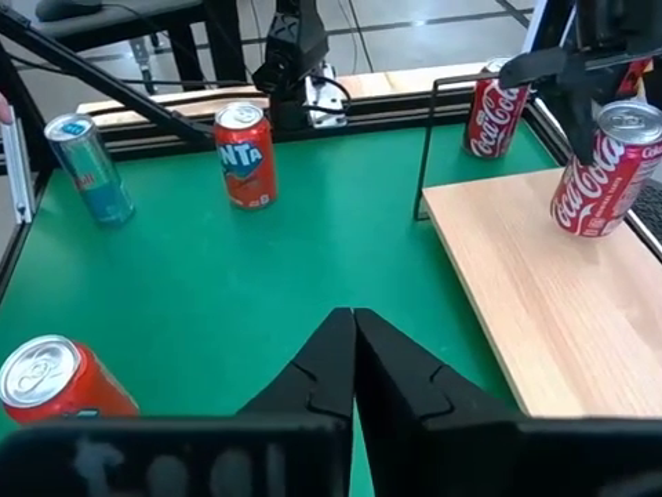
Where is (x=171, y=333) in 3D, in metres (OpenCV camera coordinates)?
(-0.167, 0.089, 0.457)

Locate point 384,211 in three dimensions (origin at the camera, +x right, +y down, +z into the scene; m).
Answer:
(0.066, -0.046, 0.570)

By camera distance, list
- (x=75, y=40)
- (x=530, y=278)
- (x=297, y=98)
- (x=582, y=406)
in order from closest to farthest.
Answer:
1. (x=582, y=406)
2. (x=530, y=278)
3. (x=297, y=98)
4. (x=75, y=40)

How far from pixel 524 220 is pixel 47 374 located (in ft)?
1.533

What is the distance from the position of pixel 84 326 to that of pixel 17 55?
1.129ft

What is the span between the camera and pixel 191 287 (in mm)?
494

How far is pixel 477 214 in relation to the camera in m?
0.501

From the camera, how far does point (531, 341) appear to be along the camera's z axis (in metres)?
0.400

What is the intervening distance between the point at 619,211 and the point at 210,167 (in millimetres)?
495

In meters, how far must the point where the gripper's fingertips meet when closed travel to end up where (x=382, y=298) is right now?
0.379

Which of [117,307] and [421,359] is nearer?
[421,359]

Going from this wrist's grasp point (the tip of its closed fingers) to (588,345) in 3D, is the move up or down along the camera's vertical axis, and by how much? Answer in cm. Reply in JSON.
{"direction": "down", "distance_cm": 6.6}

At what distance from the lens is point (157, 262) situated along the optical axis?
0.518 meters

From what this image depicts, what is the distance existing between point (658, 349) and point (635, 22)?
0.269m

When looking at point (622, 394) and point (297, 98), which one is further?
point (297, 98)

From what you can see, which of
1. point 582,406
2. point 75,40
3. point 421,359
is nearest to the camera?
point 421,359

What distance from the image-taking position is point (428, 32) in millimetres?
2771

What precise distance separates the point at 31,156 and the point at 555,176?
694mm

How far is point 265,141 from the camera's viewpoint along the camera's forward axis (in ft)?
1.688

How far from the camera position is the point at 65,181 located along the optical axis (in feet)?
2.016

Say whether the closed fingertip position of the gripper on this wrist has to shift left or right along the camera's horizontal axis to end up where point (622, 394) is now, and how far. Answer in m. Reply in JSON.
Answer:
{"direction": "right", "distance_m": 0.230}

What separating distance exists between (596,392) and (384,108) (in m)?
0.490

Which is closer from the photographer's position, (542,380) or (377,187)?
(542,380)

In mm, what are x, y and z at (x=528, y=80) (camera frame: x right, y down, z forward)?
(161, -137, 371)

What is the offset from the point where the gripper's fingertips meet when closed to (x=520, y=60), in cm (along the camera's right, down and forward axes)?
(14.7, -17.1, 25.6)

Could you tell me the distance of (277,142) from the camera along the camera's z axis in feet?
2.182

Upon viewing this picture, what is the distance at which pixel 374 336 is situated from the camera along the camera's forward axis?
8.7 centimetres
